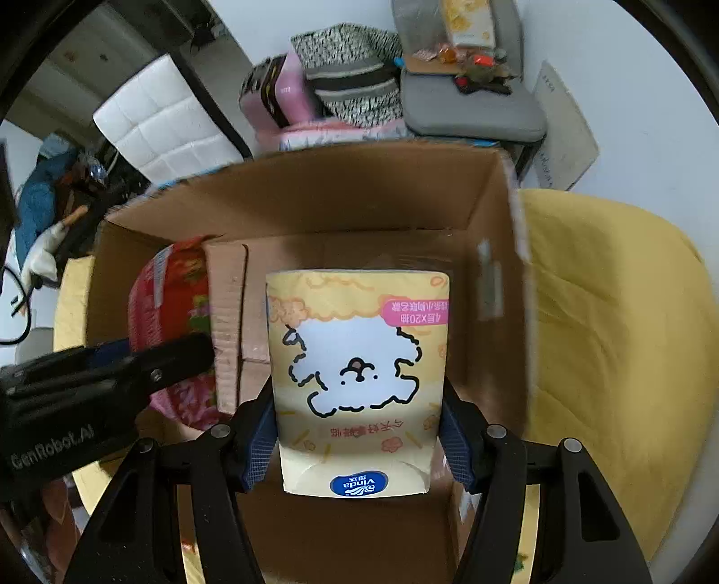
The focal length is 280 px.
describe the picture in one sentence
A black two-jaw gripper holds a yellow Vinda pack with a cartoon white dog over an open cardboard box, with a red package inside the box and a grey chair and other items behind.
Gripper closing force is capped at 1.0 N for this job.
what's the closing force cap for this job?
1.0 N
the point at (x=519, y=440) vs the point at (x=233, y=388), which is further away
point at (x=233, y=388)
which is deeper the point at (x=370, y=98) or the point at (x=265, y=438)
point at (x=370, y=98)
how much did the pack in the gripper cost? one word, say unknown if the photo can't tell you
Unknown
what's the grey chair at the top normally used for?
It's normally used for sitting on.
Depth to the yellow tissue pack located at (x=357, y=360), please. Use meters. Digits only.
0.090
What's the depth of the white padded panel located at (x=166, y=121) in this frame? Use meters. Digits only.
0.427
